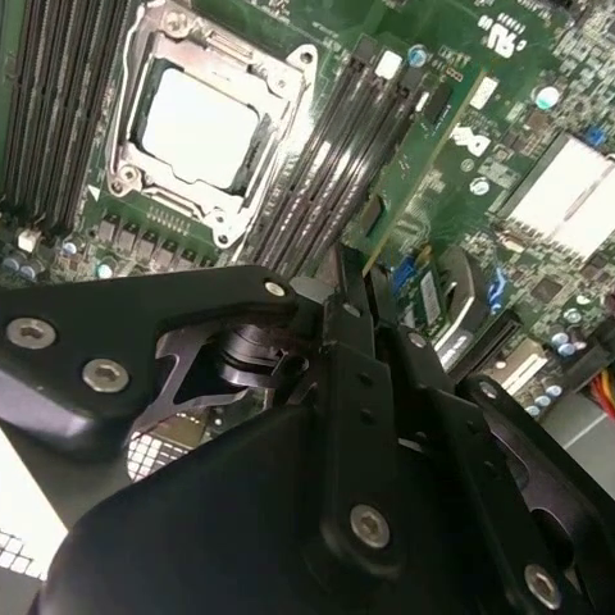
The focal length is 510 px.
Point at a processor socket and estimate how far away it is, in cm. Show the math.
Location: (209, 108)
Edges: (175, 210), (230, 32)
Apparent span = √((230 − 175)² + (210 − 32)²) = 186 px
Physical span ≈ 8.2 cm
Depth = focal length × physical span ÷ apparent span = 510 × 8.2 ÷ 186 = 22.5 cm
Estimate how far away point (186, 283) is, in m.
0.10
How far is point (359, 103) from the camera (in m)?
0.21
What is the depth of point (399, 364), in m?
0.12
